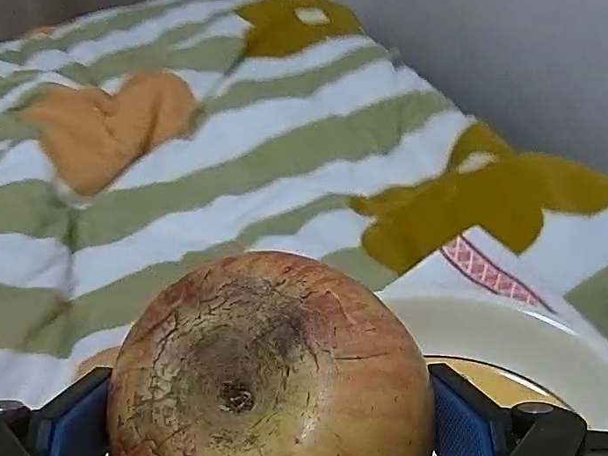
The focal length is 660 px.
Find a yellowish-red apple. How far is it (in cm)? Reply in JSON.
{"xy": [268, 408], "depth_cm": 11.3}
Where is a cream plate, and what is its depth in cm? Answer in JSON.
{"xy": [553, 347], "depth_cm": 26.6}
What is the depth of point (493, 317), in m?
0.279
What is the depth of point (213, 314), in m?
0.125
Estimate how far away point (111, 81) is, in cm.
90.6
